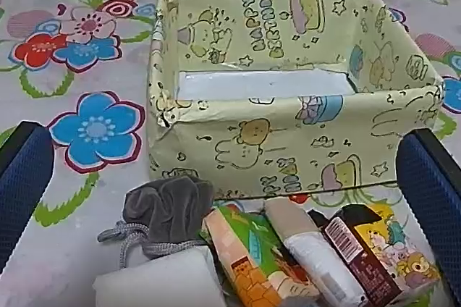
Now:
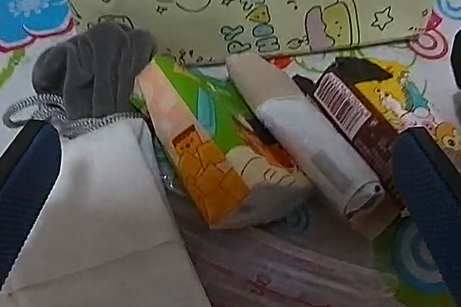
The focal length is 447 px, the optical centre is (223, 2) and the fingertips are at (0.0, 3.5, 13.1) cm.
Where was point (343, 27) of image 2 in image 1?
[349, 175]
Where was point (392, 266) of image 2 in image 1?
out of view
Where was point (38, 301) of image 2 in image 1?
out of view
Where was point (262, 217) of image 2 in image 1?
out of view
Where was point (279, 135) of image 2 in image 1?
[299, 260]
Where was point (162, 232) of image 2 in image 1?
out of view
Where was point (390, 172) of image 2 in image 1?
[372, 287]
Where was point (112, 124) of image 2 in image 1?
[187, 250]
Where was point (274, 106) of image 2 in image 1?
[297, 239]
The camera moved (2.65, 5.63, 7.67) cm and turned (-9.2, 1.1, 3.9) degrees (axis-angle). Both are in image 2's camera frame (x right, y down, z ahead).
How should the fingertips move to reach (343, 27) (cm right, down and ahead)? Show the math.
Same point in image 1: (349, 175)
Lens distortion: too large to triangulate
Depth by eye ≈ 23.5 cm
Right of the camera ≈ 6.5 cm
Down from the camera ≈ 1.3 cm
From the fingertips = (right, down, depth) - fingertips = (6.5, 1.3, 23.5) - (0.0, 3.5, 13.1) = (6.5, -2.2, 10.4) cm
Between the fingers? no
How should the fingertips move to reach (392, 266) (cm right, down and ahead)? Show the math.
Same point in image 1: out of view, so can't triangulate
Depth by eye ≈ 14.8 cm
Right of the camera ≈ 6.8 cm
Down from the camera ≈ 10.6 cm
From the fingertips = (right, down, depth) - fingertips = (6.8, 10.6, 14.8) - (0.0, 3.5, 13.1) = (6.8, 7.1, 1.7) cm
Between the fingers? no
